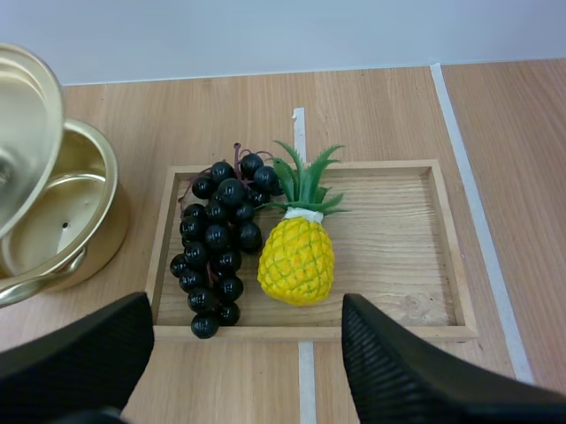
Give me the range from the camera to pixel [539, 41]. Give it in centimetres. 37.8 cm
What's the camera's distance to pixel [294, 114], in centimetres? 38.8 cm
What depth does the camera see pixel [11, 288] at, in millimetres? 222 mm
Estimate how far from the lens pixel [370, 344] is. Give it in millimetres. 88 mm
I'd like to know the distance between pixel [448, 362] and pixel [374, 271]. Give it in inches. 9.0 in
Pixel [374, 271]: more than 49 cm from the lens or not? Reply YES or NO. NO
